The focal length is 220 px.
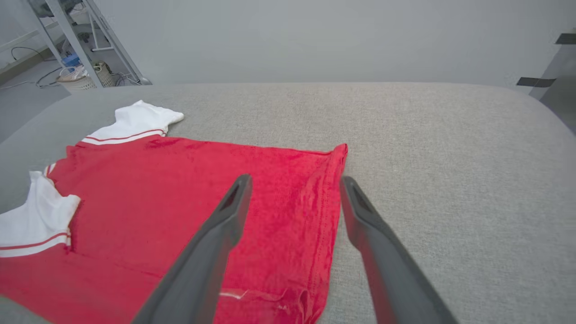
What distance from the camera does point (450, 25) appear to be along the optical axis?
0.43 m

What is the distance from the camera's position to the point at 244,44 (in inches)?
24.01

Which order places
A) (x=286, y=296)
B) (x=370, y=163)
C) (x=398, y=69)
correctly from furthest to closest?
1. (x=398, y=69)
2. (x=370, y=163)
3. (x=286, y=296)

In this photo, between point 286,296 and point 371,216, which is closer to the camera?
point 371,216

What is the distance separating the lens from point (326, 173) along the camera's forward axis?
234mm

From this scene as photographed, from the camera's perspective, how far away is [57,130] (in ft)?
1.42

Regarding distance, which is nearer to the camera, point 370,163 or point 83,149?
point 370,163

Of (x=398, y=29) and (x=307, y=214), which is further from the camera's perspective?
(x=398, y=29)

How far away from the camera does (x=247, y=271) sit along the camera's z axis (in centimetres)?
20.0

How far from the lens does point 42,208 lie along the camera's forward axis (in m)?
0.27

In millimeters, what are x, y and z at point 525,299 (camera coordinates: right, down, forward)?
(188, 107, 160)

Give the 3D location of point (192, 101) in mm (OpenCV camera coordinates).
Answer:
(-178, -115, 419)

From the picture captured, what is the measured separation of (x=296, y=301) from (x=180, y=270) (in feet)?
0.47

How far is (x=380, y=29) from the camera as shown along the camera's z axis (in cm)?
48.0

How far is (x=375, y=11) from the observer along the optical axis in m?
0.46

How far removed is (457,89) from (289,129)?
0.29 metres

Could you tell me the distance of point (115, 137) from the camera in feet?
1.18

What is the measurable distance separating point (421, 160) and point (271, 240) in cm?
19.4

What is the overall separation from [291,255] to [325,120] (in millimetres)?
201

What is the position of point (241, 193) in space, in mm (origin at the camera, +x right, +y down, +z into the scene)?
(-19, 13, 95)

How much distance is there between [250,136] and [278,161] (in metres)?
0.07

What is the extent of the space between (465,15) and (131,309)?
68.6 cm

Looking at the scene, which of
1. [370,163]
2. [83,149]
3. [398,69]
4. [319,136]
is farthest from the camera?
[398,69]
